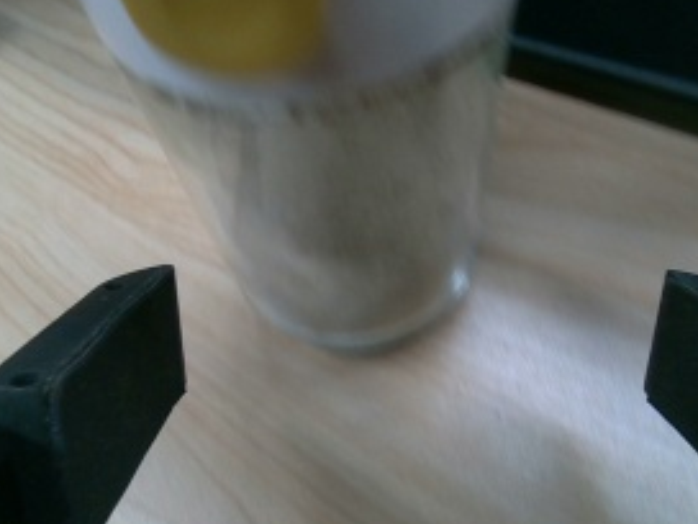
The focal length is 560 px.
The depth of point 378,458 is 0.11m.
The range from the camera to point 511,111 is 0.15m.
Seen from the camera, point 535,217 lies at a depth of 0.13m.
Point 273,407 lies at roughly 0.12m from the camera.
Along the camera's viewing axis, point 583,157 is 0.14m out.
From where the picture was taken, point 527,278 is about 0.13m away.
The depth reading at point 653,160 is 0.14m.
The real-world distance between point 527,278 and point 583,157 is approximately 0.04m.
